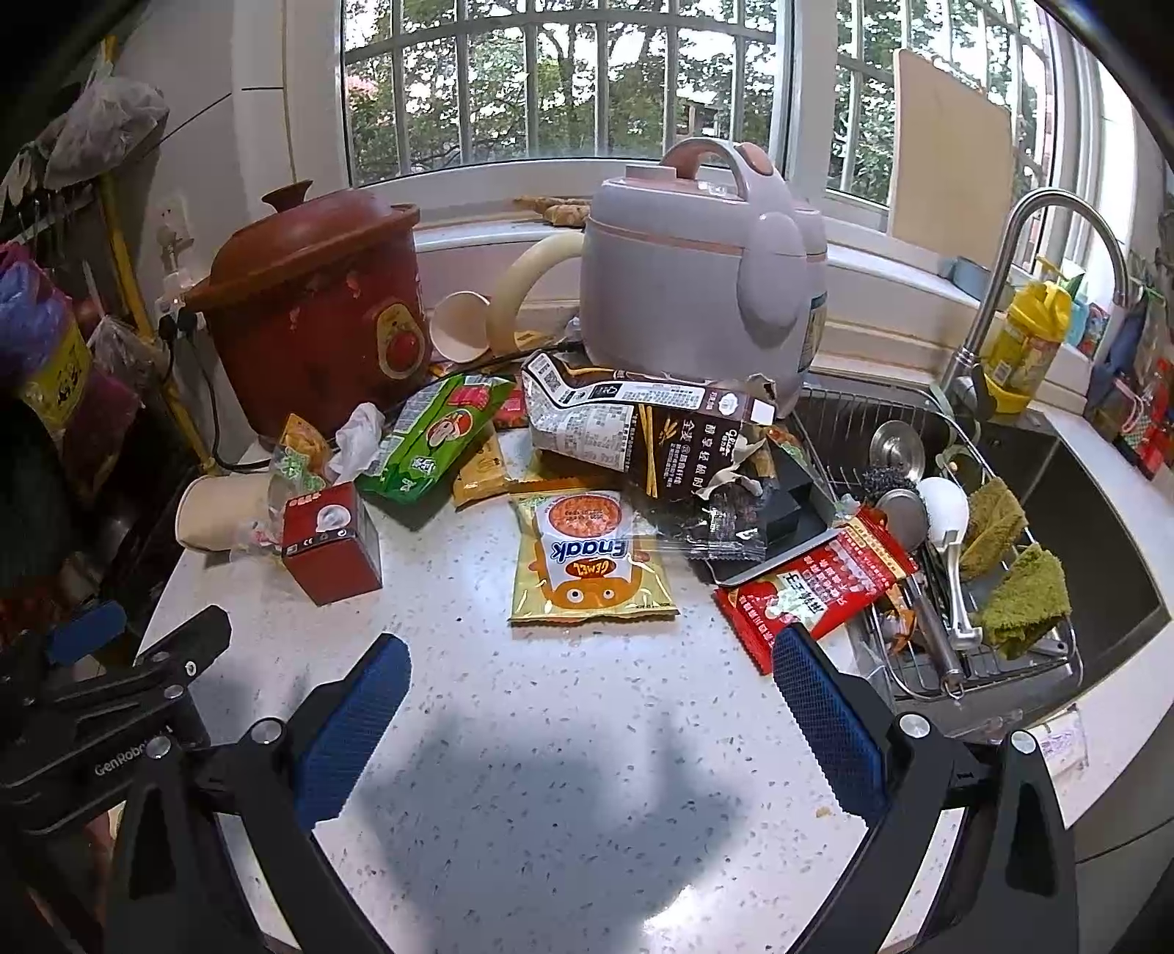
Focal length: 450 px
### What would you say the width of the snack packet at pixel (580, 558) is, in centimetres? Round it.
Approx. 8 cm

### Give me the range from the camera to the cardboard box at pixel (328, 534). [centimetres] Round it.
Approx. 23 cm

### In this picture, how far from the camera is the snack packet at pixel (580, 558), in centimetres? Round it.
Approx. 26 cm

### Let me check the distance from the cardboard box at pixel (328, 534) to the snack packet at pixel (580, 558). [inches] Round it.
Approx. 6 in

